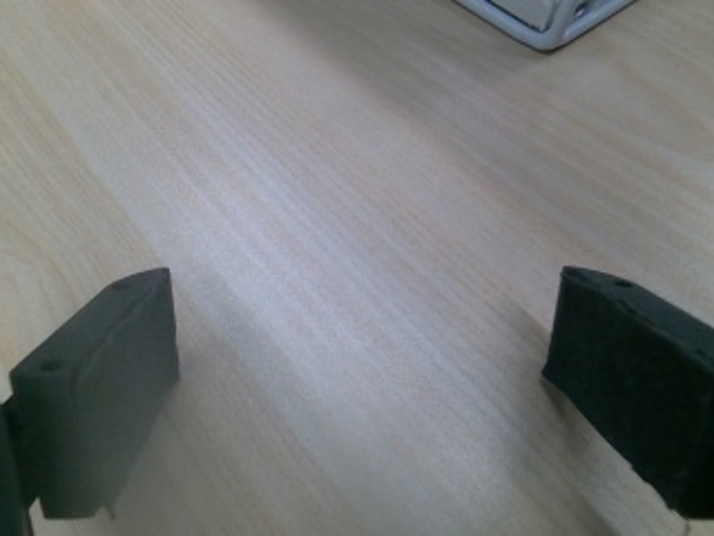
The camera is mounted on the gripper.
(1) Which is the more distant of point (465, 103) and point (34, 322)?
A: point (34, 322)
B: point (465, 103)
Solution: B
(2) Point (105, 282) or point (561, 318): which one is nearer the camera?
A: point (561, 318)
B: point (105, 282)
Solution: A
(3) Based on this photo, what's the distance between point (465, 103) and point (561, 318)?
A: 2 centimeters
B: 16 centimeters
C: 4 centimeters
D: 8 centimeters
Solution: D
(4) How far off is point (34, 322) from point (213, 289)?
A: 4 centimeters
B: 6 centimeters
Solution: A
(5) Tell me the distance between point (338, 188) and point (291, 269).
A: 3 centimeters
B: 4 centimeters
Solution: A
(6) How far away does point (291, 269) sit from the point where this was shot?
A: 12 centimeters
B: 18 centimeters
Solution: A
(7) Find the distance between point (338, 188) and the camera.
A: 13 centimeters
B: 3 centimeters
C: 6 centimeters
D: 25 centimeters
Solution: A
